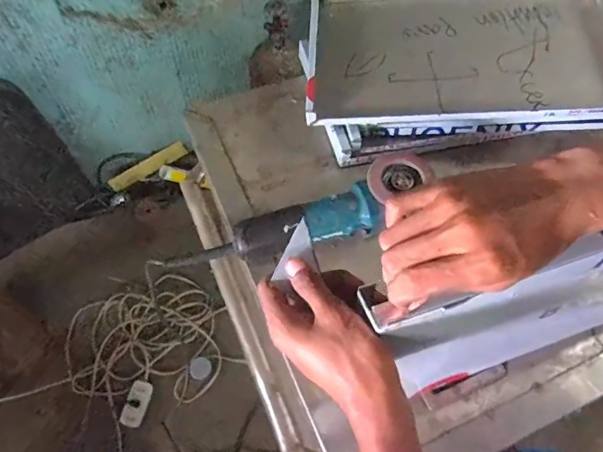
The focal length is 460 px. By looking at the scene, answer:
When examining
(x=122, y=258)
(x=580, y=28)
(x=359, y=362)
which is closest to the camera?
(x=359, y=362)

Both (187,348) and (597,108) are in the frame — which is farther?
(187,348)

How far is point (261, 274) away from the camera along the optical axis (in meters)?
0.647

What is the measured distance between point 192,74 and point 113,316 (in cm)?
76.4

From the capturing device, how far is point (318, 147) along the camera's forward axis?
0.786 metres

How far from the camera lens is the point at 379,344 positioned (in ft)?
1.063

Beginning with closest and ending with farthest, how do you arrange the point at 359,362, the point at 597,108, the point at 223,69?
1. the point at 359,362
2. the point at 597,108
3. the point at 223,69

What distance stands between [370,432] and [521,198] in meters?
0.185

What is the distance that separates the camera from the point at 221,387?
1.338m

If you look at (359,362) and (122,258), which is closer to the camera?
(359,362)

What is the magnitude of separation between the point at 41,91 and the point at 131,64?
25.2 centimetres

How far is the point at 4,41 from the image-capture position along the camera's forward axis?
1098 mm

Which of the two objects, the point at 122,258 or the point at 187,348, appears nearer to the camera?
the point at 187,348

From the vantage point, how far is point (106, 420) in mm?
1243

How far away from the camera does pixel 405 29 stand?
2.615 ft

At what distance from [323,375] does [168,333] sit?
115.8cm

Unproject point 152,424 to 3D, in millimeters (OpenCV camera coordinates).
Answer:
(-404, 541, 1245)

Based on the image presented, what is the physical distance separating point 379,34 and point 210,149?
351 millimetres

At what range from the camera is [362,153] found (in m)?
0.743

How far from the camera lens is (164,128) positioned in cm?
147.3

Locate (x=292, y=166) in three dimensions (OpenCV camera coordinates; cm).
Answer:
(-1.5, -9.9, 76.6)

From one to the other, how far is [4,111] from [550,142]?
1323mm

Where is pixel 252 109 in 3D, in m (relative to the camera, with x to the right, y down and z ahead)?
(-0.087, -0.208, 0.821)
